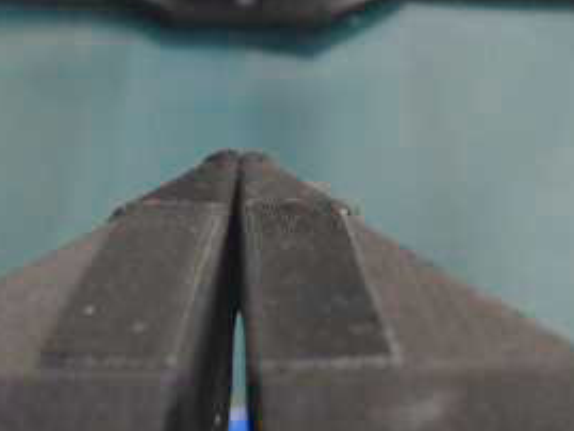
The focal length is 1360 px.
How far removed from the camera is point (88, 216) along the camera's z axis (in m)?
0.618

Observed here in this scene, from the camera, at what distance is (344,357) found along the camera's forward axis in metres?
0.074

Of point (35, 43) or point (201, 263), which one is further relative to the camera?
point (35, 43)

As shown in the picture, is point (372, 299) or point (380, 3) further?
point (380, 3)

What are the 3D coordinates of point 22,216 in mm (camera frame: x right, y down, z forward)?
(-121, 1, 619)

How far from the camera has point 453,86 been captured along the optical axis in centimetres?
72.6

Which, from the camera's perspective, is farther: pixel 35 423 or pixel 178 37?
pixel 178 37

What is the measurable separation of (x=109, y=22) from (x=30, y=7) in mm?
54

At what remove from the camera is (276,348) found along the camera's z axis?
75 mm

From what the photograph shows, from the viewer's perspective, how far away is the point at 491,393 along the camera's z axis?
0.069 metres

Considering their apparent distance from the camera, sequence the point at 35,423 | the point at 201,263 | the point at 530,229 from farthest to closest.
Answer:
the point at 530,229 → the point at 201,263 → the point at 35,423

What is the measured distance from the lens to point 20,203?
2.060 feet

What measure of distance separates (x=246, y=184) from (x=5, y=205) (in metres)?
0.524

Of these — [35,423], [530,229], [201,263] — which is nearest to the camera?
[35,423]

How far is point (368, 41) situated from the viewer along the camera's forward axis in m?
0.764

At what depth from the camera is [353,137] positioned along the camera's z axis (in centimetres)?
67.9

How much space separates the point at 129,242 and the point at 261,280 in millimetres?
13

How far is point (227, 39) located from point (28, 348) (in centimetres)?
69.4

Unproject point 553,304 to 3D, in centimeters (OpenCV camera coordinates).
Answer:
(11.2, 3.7, 57.4)

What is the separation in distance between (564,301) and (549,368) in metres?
0.516

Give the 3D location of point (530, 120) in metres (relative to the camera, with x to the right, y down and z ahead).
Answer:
(0.125, -0.049, 0.701)

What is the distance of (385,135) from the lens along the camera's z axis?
682 mm

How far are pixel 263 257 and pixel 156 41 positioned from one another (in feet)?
2.217
